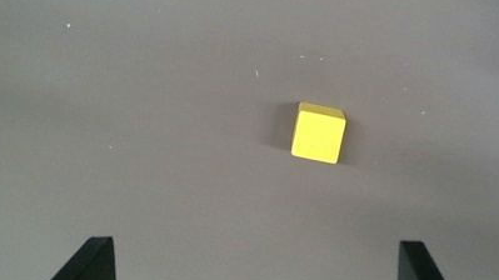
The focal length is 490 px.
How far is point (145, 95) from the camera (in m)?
0.555
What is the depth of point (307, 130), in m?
0.509
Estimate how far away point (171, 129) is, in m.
0.560
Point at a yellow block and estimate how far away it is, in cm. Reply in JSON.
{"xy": [319, 124], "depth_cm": 50.8}
